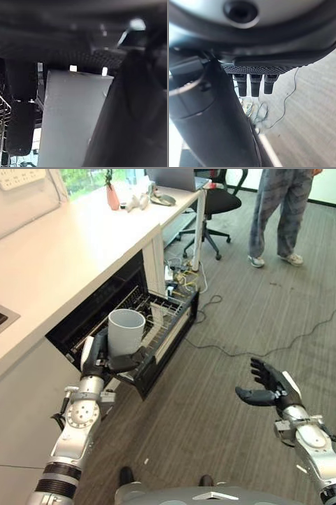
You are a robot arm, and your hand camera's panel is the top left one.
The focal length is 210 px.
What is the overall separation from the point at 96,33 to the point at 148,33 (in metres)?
0.013

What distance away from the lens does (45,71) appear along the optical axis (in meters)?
0.119

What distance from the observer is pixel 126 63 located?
0.061m

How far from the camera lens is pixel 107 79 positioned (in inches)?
4.50

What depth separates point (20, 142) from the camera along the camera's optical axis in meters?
0.150

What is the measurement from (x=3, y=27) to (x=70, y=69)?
6.4 centimetres

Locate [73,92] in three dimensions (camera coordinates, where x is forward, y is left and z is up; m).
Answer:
(0.110, 0.005, -0.005)

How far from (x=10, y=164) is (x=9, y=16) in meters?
0.711

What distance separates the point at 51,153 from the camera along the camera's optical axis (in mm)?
98

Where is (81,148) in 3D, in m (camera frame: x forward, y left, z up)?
(0.096, 0.001, -0.030)

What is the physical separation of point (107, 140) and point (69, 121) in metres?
0.045

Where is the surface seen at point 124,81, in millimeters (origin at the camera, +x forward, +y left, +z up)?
(59, -11, 1)

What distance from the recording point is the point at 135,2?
4.7cm

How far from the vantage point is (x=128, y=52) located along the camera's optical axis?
0.202ft

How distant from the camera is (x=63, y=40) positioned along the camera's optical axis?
0.188ft

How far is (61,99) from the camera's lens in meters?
0.109

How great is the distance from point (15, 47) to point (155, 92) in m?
0.044
